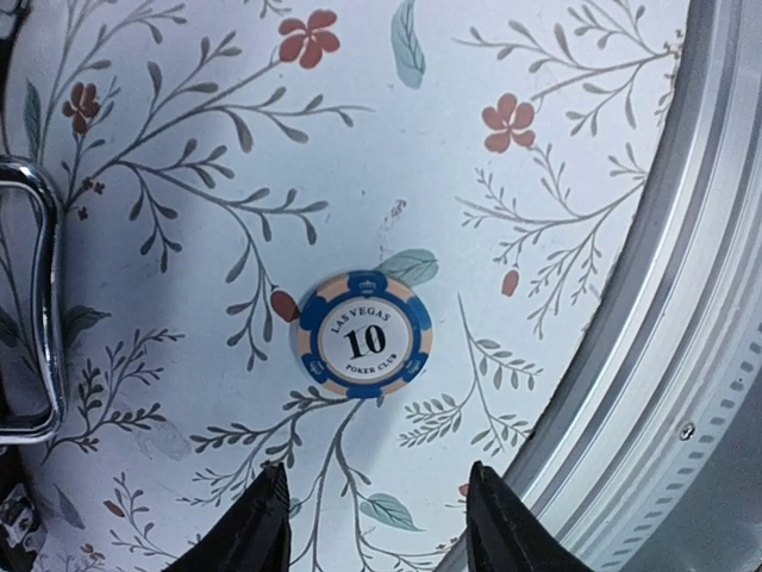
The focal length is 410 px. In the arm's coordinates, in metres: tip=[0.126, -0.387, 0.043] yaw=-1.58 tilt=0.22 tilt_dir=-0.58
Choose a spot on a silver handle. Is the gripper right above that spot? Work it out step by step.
Silver handle: at (45, 303)
Going straight down, the gripper lands at: (365, 405)
Offset right in the image: about -0.104 m
Offset up in the image: about 0.042 m
Image right, in the arm's axes = (cos(yaw), sin(yaw)) = (cos(-1.58), sin(-1.58)) = (-0.009, -1.000)
Image up, in the arm's axes = (-sin(yaw), cos(yaw)) = (1.000, -0.009)
Move = offset right * image right + offset up * image up = -0.104 * (-0.009, -1.000) + 0.042 * (1.000, -0.009) = (0.043, 0.104) m
Target = tip + move = (0.126, -0.387) + (0.043, 0.104) = (0.169, -0.283) m
Distance to move = sqrt(0.043^2 + 0.104^2) = 0.113 m
Lined up (within 0.02 m)? 0.113 >= 0.02, so no
